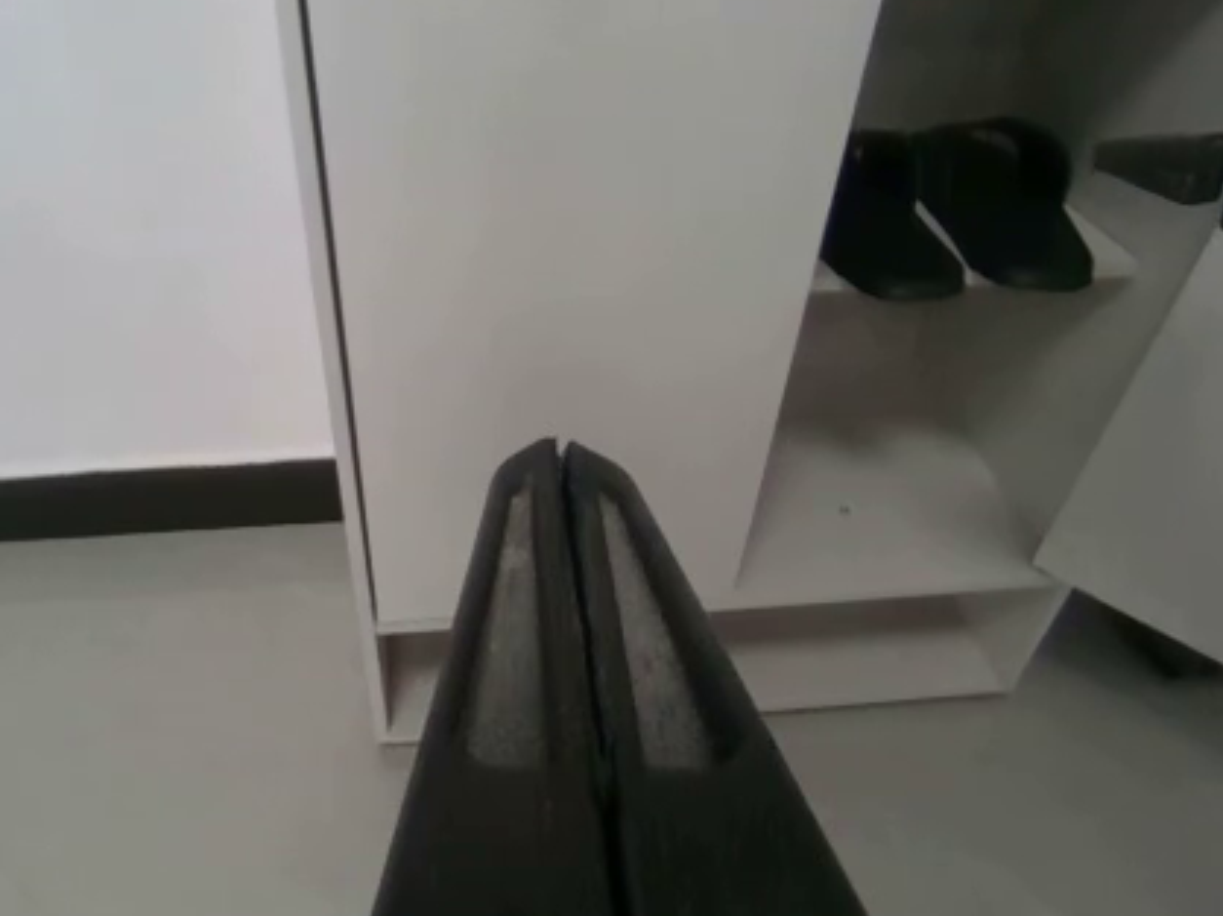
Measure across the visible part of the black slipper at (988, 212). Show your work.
Physical size ≈ 6.9 cm
Opposite edges: (939, 224), (1064, 195)
Apparent size = √((1064 - 939)² + (224 - 195)²) = 128 px
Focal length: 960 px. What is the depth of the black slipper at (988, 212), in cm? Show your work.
Depth = focal length · physical size / apparent size = 960 · 6.9 / 128 = 51.8 cm
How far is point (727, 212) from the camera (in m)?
0.398
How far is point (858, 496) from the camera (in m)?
0.625
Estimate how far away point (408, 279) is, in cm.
40.0
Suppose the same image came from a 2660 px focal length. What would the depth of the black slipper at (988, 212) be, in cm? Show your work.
Depth = focal length · physical size / apparent size = 2660 · 6.9 / 128 = 143.4 cm
